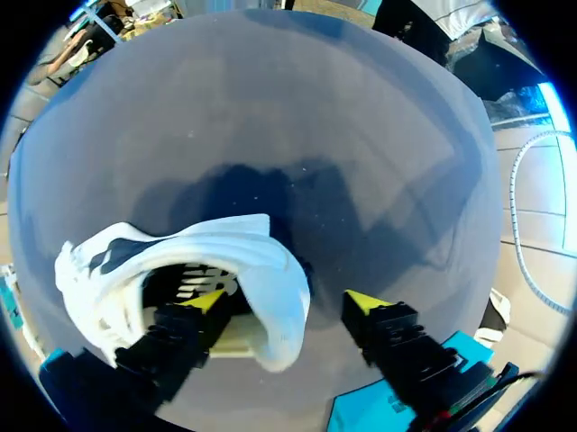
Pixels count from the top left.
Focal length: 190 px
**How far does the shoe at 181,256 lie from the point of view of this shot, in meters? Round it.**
Roughly 0.09 meters.

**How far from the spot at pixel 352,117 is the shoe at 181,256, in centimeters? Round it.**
Close to 21 centimeters.

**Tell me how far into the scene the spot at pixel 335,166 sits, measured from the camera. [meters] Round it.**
0.18 meters from the camera.

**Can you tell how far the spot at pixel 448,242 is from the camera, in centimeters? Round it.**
It's about 22 centimeters away.

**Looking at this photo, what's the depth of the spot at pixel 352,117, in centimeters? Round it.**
18 centimeters, roughly.

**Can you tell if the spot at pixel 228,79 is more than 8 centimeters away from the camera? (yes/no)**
Yes

